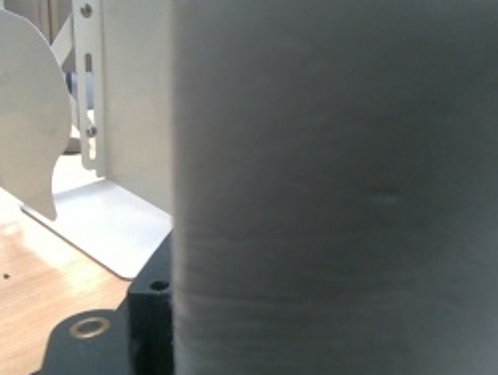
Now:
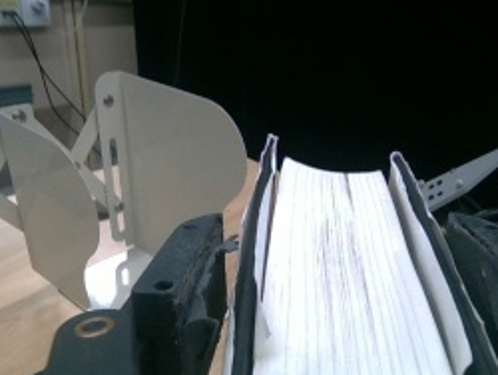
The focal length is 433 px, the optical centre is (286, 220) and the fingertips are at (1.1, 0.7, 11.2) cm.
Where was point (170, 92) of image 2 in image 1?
[155, 4]
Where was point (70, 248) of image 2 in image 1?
[39, 166]
